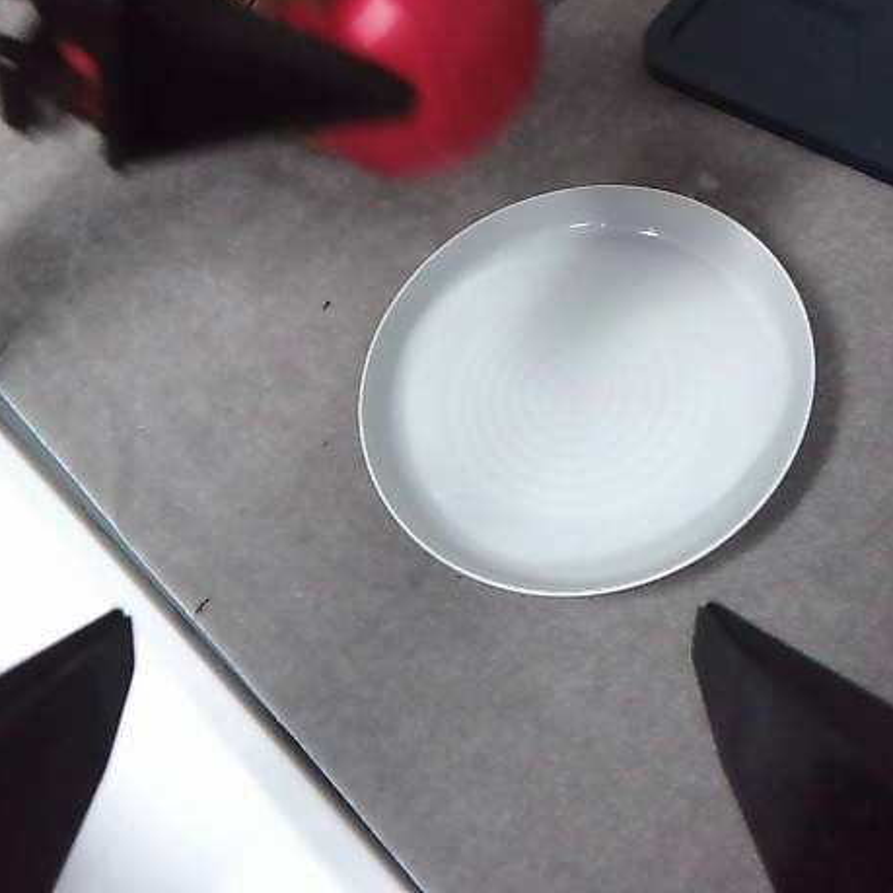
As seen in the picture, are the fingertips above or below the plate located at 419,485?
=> below
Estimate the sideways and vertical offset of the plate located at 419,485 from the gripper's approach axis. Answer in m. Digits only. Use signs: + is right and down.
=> 0.002, 0.090
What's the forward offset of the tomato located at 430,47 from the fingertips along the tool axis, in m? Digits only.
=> 0.152
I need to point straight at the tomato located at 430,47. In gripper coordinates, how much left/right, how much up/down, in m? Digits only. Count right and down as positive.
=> 0.004, -0.081
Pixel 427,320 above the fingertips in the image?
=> yes
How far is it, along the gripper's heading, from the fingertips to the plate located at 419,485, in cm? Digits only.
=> 23.9
